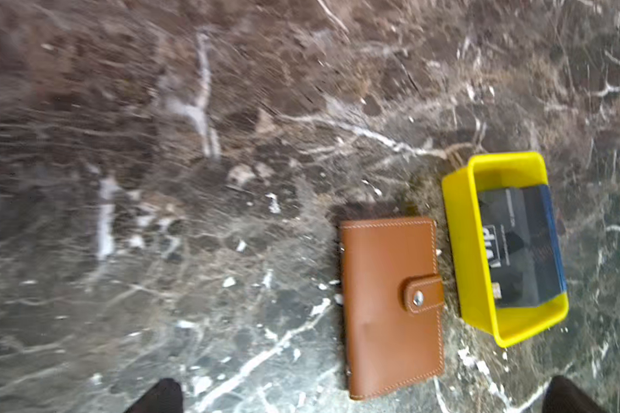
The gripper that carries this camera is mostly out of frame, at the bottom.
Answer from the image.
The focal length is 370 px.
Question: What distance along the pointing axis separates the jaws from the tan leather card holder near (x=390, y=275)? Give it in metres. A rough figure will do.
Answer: The tan leather card holder near (x=390, y=275): 0.14 metres.

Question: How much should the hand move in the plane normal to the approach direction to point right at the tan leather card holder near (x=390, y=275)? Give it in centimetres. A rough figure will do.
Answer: You'd move 2 centimetres right and 8 centimetres down.

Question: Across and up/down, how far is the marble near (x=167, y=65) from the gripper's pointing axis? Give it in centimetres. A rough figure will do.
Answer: To line the gripper up with the marble near (x=167, y=65) in its own frame, it should move 11 centimetres left and 5 centimetres up.

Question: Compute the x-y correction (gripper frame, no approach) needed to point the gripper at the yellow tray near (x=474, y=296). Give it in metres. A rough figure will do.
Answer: The gripper should go 0.09 metres right and 0.11 metres down.

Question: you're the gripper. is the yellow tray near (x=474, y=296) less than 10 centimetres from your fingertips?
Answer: no

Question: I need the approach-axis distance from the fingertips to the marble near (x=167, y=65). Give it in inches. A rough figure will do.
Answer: About 6 inches.

